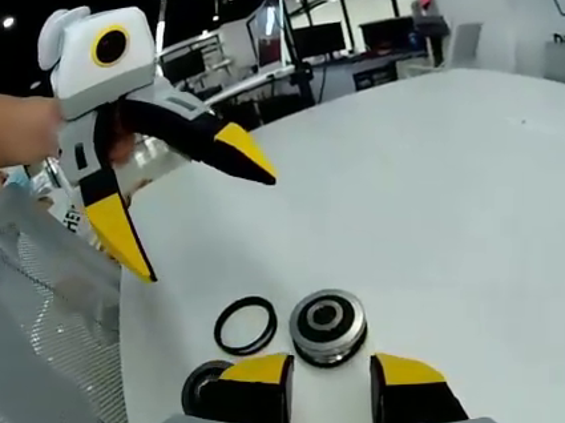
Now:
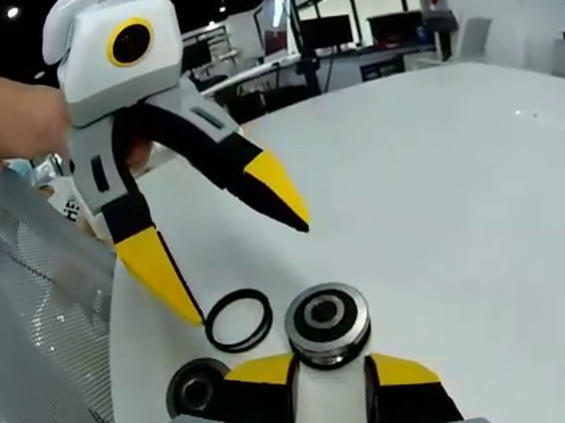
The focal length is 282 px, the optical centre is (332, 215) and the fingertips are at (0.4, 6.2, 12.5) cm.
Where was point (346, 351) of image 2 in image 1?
[345, 350]
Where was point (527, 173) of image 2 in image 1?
[516, 180]
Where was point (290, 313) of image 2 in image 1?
[293, 317]
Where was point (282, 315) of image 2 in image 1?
[286, 320]
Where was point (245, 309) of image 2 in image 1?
[251, 315]
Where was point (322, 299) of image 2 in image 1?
[323, 304]
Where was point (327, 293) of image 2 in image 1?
[327, 298]
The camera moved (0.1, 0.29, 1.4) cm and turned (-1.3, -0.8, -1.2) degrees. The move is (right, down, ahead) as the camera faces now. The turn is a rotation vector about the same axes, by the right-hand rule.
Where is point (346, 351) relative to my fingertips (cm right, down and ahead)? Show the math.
In image 1: (345, 350)
Lens distortion: too large to triangulate
Estimated depth ~ 11.7 cm
Right of the camera ~ 0.7 cm
Down from the camera ~ 6.1 cm
From the fingertips = (right, down, depth) - fingertips = (0.7, 6.1, 11.7) - (0.4, 6.2, 12.5) = (0.3, -0.1, -0.8) cm
Would the fingertips close on that exact spot? yes
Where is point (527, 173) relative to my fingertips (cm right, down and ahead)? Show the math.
In image 1: (516, 180)
Lens distortion: too large to triangulate
Estimated depth ~ 22.0 cm
Right of the camera ~ 18.6 cm
Down from the camera ~ -4.0 cm
From the fingertips = (right, down, depth) - fingertips = (18.6, -4.0, 22.0) - (0.4, 6.2, 12.5) = (18.2, -10.2, 9.5) cm
Would the fingertips close on that exact spot? no
